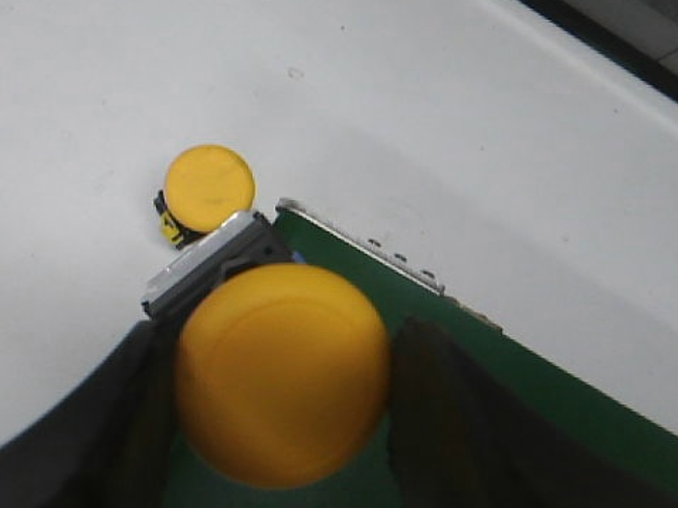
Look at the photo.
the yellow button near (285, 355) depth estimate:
5 inches
